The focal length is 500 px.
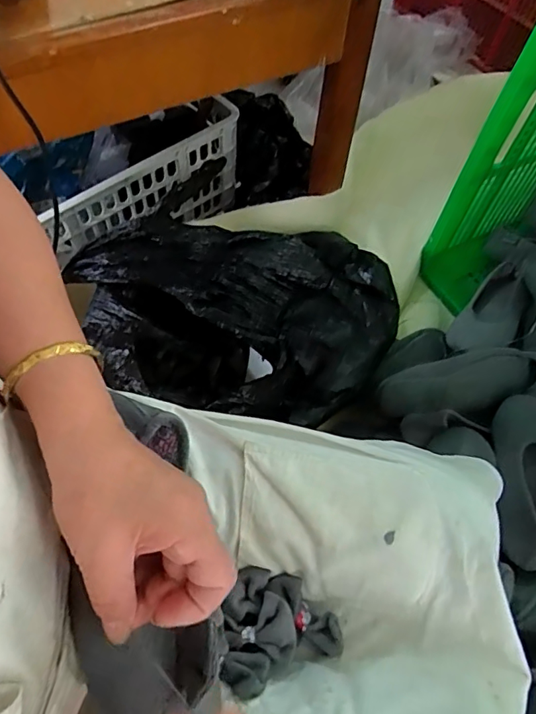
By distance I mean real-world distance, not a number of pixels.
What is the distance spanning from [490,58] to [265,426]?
1.366 metres

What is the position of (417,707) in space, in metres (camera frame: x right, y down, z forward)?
(0.102, 0.241, 0.356)

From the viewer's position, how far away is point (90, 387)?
28.1 cm

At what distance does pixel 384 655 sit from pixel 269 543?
130 mm

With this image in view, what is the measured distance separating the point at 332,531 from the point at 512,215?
0.868 meters

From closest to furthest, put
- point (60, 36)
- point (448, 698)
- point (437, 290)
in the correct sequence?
1. point (448, 698)
2. point (60, 36)
3. point (437, 290)

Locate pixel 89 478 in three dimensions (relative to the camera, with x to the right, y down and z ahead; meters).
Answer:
(-0.091, 0.061, 0.250)

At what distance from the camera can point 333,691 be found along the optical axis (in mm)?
365

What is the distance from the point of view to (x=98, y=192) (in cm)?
78.6

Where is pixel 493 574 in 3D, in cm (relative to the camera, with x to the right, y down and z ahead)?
(16.5, 16.1, 38.5)

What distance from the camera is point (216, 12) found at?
1.640 ft

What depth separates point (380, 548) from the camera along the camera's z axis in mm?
378

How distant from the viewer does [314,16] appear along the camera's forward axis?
52.5cm

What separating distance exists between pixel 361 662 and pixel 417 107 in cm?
116.8

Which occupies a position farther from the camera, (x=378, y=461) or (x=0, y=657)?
(x=378, y=461)

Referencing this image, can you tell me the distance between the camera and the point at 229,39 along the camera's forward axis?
532mm

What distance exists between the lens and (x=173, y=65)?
519 mm

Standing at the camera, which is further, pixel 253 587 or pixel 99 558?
pixel 253 587

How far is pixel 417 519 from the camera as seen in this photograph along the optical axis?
387 millimetres

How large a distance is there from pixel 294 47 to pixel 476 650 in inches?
23.92

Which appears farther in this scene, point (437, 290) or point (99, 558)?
point (437, 290)

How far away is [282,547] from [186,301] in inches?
15.70

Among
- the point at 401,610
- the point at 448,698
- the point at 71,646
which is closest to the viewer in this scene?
the point at 71,646
